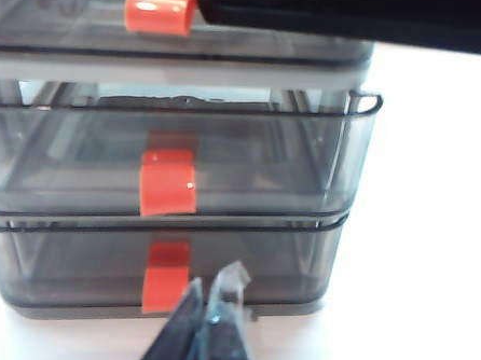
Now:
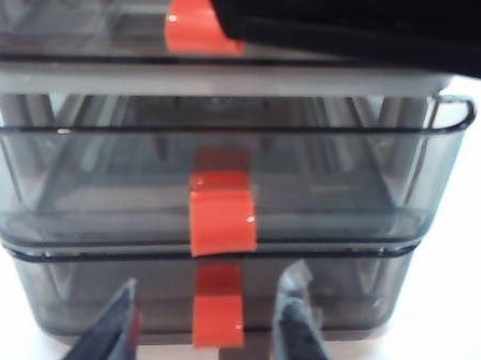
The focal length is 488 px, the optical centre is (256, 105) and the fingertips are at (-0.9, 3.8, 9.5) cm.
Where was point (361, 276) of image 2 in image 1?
[299, 250]
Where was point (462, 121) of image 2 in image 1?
[373, 107]
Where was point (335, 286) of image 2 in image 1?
[276, 260]
